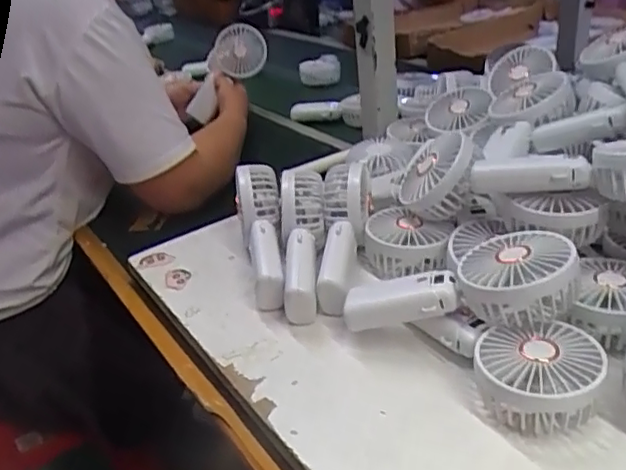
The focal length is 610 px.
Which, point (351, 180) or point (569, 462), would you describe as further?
point (351, 180)

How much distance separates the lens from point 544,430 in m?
0.42

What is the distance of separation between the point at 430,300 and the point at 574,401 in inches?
4.90

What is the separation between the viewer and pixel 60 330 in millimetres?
828

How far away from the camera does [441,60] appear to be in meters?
1.41

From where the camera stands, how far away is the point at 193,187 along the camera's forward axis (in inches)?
31.35

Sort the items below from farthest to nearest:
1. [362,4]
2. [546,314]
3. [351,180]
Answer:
1. [362,4]
2. [351,180]
3. [546,314]

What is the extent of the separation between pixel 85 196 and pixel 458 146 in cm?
51.3

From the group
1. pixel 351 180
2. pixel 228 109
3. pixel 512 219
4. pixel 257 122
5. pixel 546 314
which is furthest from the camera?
pixel 257 122

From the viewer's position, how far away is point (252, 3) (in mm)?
2024

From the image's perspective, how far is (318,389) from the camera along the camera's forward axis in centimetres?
47.4

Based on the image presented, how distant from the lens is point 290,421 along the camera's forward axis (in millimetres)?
448

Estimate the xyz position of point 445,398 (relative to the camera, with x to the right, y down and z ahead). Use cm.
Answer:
(10.0, 12.3, 45.6)

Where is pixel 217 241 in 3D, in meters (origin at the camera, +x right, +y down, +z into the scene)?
(-0.111, 0.008, 0.704)

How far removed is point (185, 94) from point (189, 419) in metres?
0.59

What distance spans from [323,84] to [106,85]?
73.2cm

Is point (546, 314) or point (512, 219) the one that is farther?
point (512, 219)

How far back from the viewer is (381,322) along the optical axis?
49.6 centimetres

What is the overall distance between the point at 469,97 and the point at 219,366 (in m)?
0.48

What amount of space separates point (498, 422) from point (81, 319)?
60.6 cm

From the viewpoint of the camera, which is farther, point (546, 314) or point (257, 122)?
point (257, 122)

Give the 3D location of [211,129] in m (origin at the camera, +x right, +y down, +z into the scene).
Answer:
(-0.174, -0.181, 1.043)

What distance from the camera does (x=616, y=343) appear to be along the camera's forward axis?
0.49 metres
